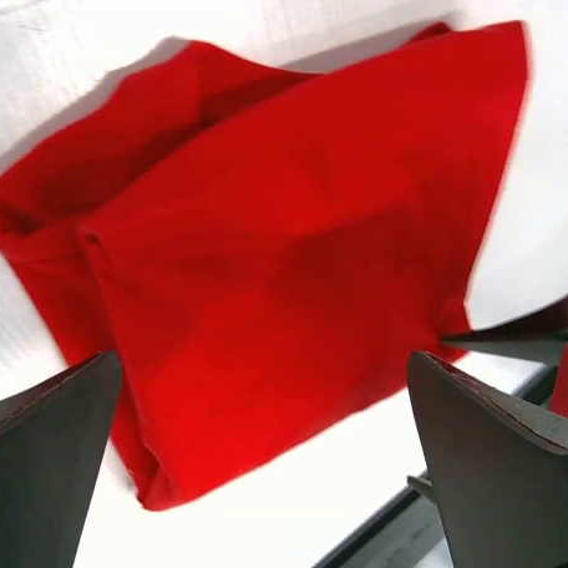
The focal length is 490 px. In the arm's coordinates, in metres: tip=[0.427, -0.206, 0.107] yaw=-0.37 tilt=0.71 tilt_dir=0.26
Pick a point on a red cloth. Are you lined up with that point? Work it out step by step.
Red cloth: at (237, 171)
Spot straight below the gripper: (184, 298)
Offset right in the image: about 0.019 m
Offset up in the image: about 0.048 m
Image right, in the arm's axes = (cos(yaw), sin(yaw)) = (cos(-0.37), sin(-0.37)) = (0.932, -0.362)
Image up, in the arm's axes = (-sin(yaw), cos(yaw)) = (0.362, 0.932)
Move = offset right * image right + offset up * image up = 0.019 * (0.932, -0.362) + 0.048 * (0.362, 0.932) = (0.035, 0.038) m
New position = tip + move = (0.427, -0.206) + (0.035, 0.038) = (0.462, -0.168) m
Length of the move = sqrt(0.035^2 + 0.038^2) = 0.052 m
Lined up (within 0.02 m)? 0.052 >= 0.02, so no
